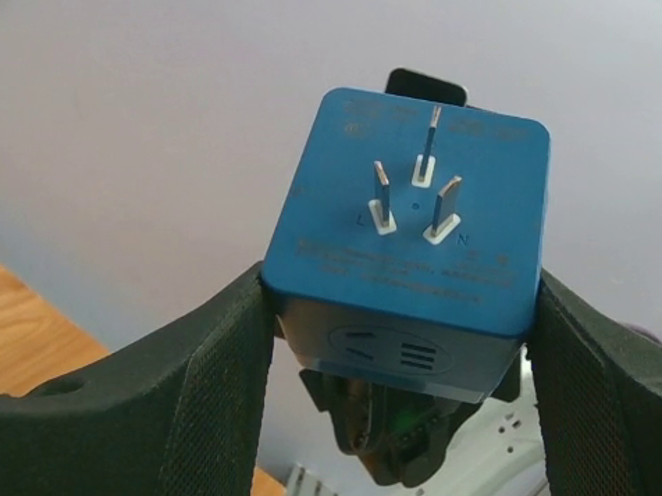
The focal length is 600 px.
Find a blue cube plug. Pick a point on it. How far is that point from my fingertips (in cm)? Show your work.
Where the fingertips would meet: at (405, 278), depth ~ 14.9 cm
Blue cube plug: at (404, 253), depth ~ 12.7 cm
Ahead = object depth - fingertip depth = 12.7 - 14.9 = -2.2 cm
Right of the fingertips ~ 0.0 cm
Down from the fingertips ~ -0.8 cm
Distance = sqrt(ahead**2 + right**2 + down**2) = sqrt((-2.2)**2 + 0.0**2 + (-0.8)**2) = 2.3 cm
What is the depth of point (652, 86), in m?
0.787
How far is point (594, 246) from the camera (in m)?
0.802
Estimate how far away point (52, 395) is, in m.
0.072
